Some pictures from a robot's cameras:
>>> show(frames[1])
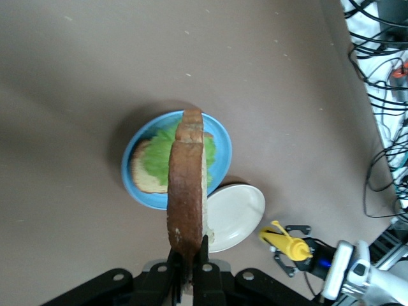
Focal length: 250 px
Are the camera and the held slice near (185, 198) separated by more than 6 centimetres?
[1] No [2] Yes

[2]

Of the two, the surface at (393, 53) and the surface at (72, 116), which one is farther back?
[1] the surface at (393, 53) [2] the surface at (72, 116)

[1]

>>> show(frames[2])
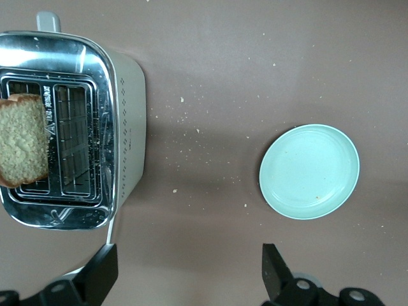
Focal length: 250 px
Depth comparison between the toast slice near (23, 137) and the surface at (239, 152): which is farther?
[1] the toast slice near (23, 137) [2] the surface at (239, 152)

[2]

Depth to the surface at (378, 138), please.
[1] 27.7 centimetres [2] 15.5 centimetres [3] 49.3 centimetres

[3]

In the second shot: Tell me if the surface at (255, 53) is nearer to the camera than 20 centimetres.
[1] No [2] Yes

[1]

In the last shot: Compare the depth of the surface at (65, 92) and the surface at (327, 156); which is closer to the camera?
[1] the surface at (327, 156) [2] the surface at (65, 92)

[2]

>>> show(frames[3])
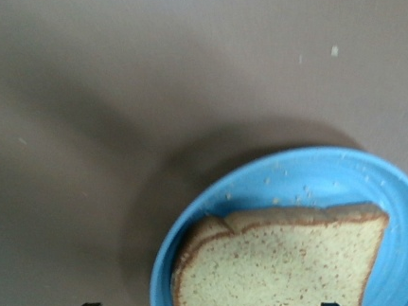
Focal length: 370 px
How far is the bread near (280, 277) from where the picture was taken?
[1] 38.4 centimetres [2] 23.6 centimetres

[2]

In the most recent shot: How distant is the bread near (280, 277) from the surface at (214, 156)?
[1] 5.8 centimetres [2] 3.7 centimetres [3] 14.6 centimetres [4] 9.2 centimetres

[4]

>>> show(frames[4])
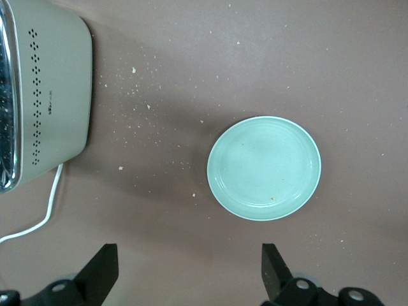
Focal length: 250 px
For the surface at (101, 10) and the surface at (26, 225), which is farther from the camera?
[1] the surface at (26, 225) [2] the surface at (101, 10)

[1]

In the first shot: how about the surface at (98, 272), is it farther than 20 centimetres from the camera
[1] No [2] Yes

[2]

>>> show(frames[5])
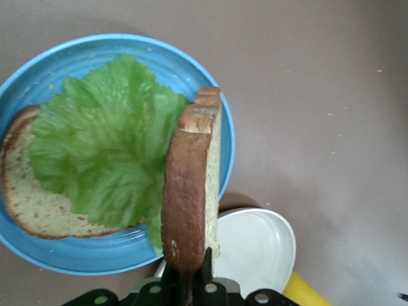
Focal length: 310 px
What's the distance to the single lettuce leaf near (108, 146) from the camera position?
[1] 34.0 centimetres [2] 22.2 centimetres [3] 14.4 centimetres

[2]

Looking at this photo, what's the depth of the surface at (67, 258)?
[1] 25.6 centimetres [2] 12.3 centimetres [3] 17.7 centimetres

[1]

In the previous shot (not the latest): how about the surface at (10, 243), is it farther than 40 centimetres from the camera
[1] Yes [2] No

[1]

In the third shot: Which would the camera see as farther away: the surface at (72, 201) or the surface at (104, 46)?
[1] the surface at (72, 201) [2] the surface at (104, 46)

[1]

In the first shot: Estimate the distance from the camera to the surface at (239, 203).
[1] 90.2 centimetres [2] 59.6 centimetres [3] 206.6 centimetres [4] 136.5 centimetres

[2]

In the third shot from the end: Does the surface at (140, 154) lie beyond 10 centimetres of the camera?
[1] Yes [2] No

[1]

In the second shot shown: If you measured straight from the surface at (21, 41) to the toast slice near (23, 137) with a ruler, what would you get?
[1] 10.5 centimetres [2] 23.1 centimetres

[1]

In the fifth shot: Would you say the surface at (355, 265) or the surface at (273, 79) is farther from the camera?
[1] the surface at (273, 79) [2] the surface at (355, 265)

[2]

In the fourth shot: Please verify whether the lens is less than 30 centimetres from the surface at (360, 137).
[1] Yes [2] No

[2]

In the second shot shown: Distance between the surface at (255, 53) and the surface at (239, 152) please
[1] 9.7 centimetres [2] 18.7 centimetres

[2]

